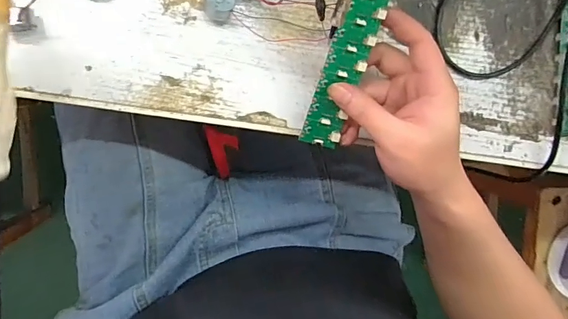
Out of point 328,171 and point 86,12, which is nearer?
point 86,12

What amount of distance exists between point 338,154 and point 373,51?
18.9 cm

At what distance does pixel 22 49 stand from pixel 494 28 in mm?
398

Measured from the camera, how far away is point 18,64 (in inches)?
11.75

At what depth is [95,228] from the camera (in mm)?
422

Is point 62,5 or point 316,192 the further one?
point 316,192

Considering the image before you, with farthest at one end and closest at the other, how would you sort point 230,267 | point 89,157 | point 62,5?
point 230,267 → point 89,157 → point 62,5

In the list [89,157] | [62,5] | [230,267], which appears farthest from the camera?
[230,267]

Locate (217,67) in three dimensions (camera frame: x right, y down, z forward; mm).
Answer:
(-55, -76, 330)

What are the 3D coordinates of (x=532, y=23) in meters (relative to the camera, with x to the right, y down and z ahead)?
(0.226, -0.126, 0.374)

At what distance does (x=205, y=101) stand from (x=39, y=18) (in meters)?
0.142

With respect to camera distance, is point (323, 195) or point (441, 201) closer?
point (441, 201)

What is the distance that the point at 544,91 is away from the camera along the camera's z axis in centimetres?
38.3

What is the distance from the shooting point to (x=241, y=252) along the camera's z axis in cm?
46.7

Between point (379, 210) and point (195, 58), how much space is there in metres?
0.297

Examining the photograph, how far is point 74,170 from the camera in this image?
1.370 ft

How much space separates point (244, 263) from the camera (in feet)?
1.483

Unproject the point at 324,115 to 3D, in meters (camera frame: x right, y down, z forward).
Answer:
(0.031, -0.035, 0.318)

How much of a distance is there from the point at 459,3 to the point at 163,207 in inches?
13.70

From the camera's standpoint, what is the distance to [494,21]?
0.366 metres

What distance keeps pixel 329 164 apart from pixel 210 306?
19.8 cm

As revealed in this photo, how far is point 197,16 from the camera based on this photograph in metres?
0.321

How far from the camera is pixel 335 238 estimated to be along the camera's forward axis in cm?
48.6
